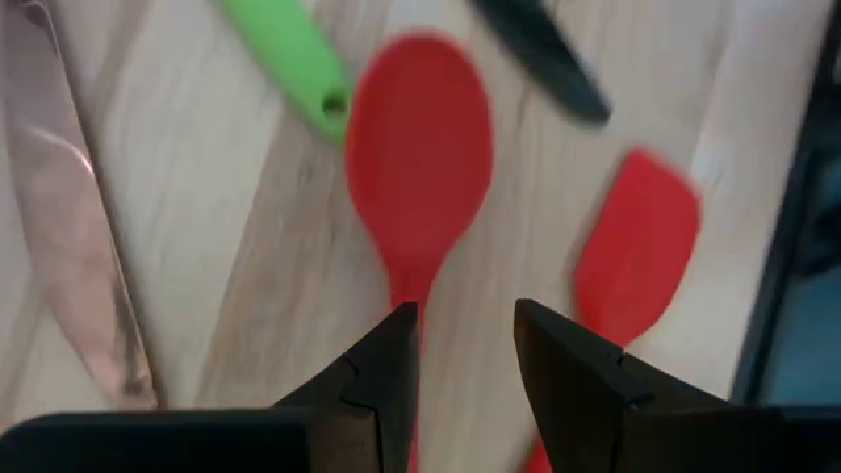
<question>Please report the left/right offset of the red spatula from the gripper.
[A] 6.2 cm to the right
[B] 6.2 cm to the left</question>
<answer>A</answer>
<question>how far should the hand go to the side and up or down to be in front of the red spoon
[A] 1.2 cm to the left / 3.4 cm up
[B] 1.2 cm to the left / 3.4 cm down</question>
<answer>A</answer>
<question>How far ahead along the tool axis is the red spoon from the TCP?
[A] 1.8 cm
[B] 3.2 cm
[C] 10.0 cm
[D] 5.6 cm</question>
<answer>A</answer>
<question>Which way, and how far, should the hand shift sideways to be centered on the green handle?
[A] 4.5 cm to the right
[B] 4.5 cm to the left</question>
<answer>B</answer>
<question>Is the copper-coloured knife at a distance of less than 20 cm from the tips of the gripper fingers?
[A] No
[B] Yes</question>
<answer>B</answer>
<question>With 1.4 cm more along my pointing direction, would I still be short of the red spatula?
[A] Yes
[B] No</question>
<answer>A</answer>
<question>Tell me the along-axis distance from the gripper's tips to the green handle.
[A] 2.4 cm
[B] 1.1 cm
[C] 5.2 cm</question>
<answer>A</answer>
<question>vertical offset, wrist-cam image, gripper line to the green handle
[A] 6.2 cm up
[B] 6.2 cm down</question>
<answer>A</answer>
